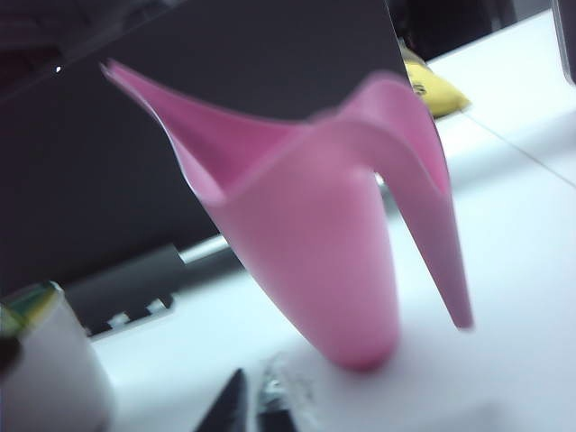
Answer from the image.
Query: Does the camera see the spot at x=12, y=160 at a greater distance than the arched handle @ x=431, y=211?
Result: yes
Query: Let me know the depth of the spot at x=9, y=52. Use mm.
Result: 4086 millimetres
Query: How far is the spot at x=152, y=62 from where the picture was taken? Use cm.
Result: 56.6 centimetres
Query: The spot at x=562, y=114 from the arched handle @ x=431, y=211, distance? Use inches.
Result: 19.4 inches
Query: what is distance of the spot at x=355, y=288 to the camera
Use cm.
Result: 30.0 centimetres
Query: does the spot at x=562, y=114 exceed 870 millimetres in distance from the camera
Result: no
